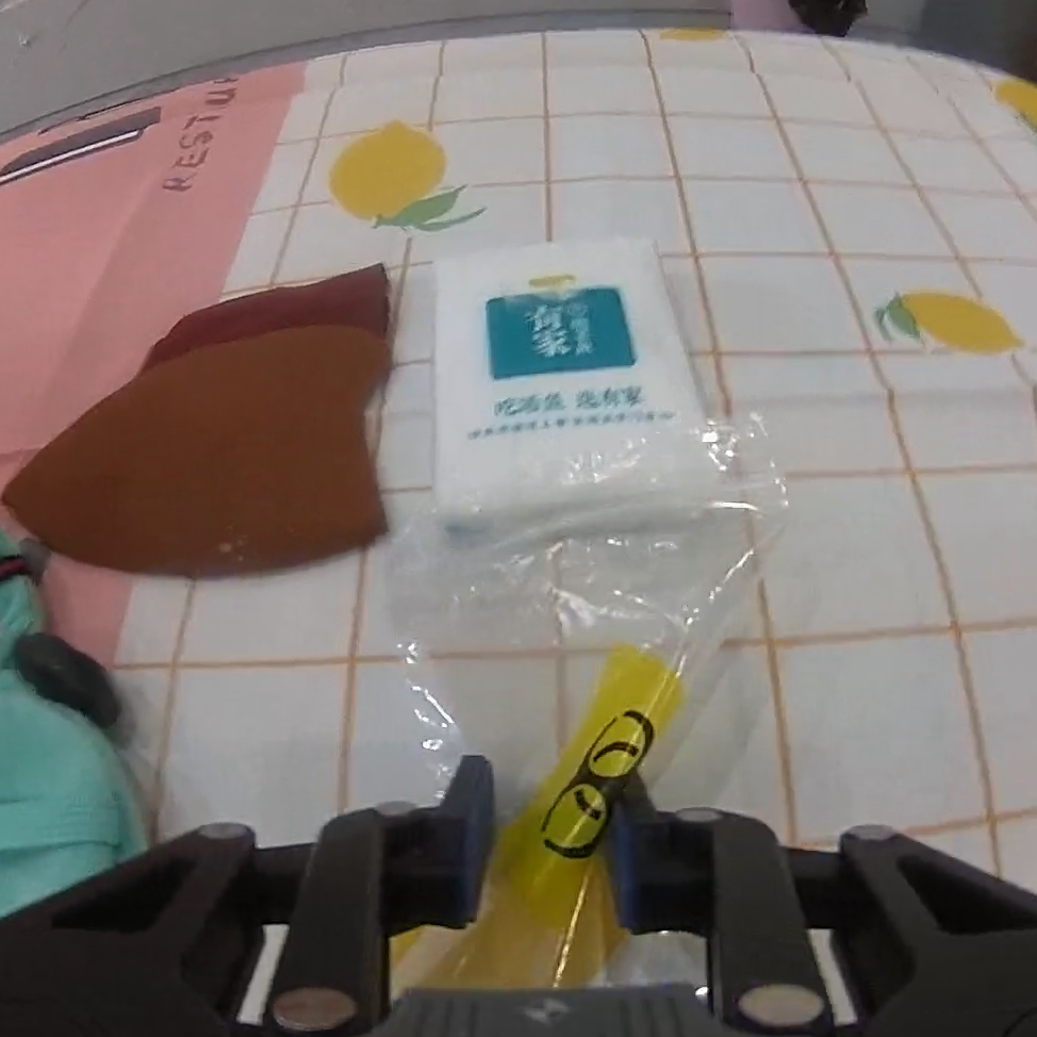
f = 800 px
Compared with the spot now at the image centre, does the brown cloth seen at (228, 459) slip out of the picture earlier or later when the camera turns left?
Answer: later
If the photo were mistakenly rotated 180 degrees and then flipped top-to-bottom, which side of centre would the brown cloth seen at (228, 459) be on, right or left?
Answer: right
